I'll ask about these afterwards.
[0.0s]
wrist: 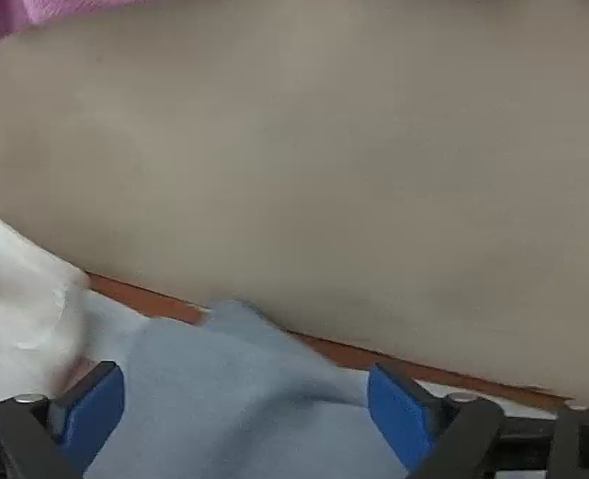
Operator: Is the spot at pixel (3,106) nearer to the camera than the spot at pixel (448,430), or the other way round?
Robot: The spot at pixel (448,430).
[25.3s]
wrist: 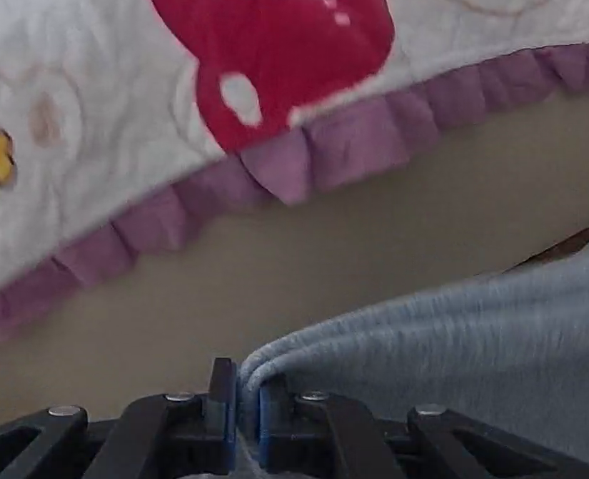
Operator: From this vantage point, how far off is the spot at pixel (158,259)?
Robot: 43.3 cm.
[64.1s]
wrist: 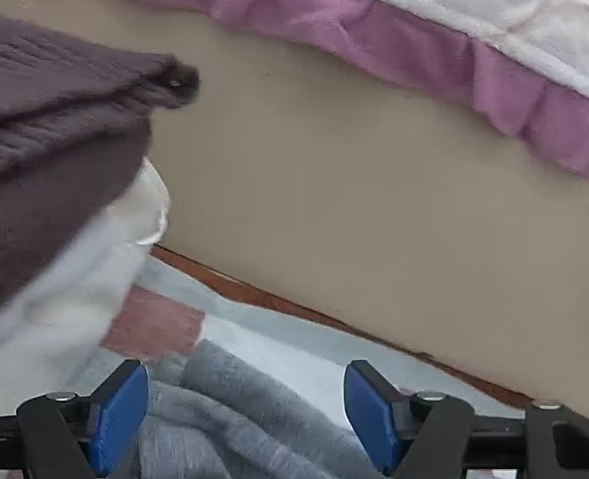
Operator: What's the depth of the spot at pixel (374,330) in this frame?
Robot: 36.4 cm.
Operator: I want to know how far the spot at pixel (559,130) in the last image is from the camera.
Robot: 29.1 cm.
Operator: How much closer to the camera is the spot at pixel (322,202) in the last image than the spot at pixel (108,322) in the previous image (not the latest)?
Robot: 11.7 cm.
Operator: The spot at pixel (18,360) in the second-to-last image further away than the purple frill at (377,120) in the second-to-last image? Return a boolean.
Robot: True
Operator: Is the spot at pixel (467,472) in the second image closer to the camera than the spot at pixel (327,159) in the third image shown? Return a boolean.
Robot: True
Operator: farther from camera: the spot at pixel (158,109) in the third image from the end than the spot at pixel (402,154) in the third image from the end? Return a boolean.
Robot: True
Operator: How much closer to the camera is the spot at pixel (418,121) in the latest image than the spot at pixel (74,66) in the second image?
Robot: 4.8 cm.
